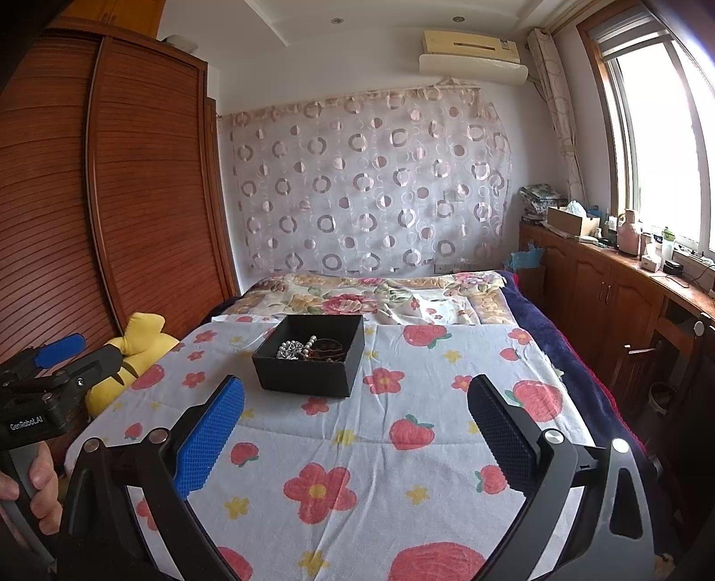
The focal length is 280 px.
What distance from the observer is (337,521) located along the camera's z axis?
7.12 inches

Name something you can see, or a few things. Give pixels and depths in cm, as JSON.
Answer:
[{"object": "strawberry-print blanket", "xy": [367, 456], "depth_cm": 24.8}, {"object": "yellow plush toy", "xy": [134, 353], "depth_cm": 59.2}, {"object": "black open box", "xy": [304, 373], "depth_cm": 32.7}]

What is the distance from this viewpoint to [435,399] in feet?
1.032

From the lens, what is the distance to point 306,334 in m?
0.442

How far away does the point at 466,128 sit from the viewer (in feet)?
5.528

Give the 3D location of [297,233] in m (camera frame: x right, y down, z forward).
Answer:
(-0.483, -0.563, 2.192)

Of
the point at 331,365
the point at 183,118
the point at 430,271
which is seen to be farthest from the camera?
the point at 430,271

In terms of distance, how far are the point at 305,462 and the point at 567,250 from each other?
1776 mm

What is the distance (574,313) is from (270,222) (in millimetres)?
2338

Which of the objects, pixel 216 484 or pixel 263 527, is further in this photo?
pixel 216 484

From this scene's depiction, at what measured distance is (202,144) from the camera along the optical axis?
1.080 metres

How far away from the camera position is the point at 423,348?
421mm

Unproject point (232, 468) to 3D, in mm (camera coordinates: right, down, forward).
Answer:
(-132, 178, 233)

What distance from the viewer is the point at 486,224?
1949mm

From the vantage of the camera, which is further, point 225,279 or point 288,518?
point 225,279

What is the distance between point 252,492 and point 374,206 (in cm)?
206.9

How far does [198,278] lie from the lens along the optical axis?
1.166 metres

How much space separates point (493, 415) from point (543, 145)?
2.528m
